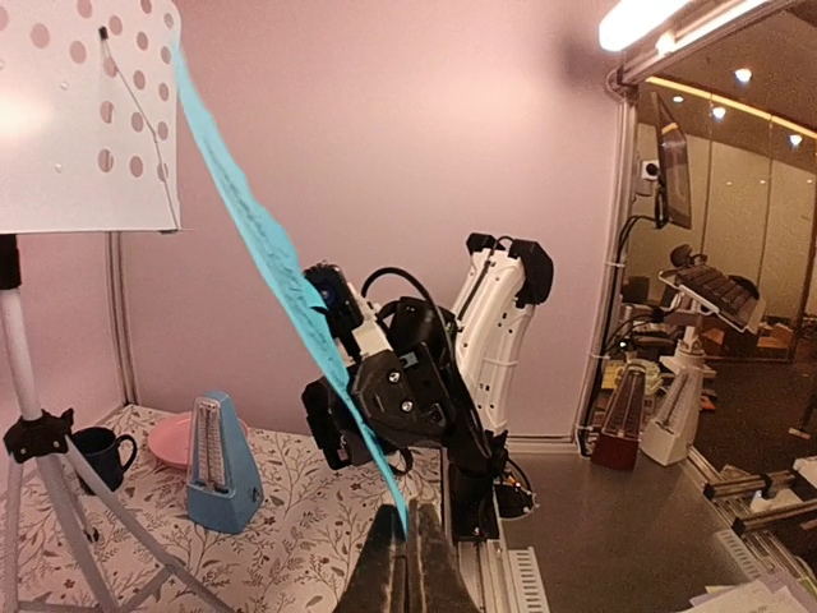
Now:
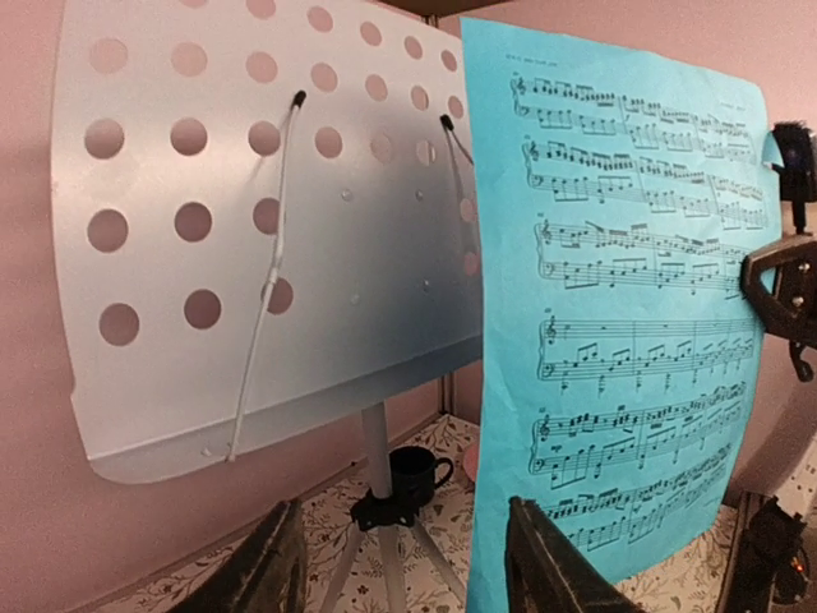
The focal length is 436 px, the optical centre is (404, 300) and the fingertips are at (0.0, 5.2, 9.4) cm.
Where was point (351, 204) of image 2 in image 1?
[2, 73]
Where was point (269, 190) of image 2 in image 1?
out of view
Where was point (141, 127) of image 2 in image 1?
out of view
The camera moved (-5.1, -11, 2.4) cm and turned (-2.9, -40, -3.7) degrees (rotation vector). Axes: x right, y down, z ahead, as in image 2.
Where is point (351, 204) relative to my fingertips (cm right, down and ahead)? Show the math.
Match in image 1: (2, 73)
Lens distortion: too large to triangulate
Estimated depth ~ 25.8 cm
Right of the camera = (x - centre x) * depth / focal length = (351 - 404) * 25.8 / 436 = -3.1 cm
Down from the camera = (y - centre y) * depth / focal length = (204 - 300) * 25.8 / 436 = -5.7 cm
From the fingertips = (right, down, depth) - fingertips = (-3.1, -5.7, 25.8) - (0.0, 5.2, 9.4) = (-3.1, -10.9, 16.4) cm
Is that point where the fingertips would close? no
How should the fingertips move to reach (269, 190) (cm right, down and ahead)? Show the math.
Match in image 1: out of view, so can't triangulate
Estimated depth ~ 21.9 cm
Right of the camera ~ -7.2 cm
Down from the camera ~ -5.9 cm
From the fingertips = (right, down, depth) - fingertips = (-7.2, -5.9, 21.9) - (0.0, 5.2, 9.4) = (-7.2, -11.1, 12.5) cm
Is that point where the fingertips would close? no
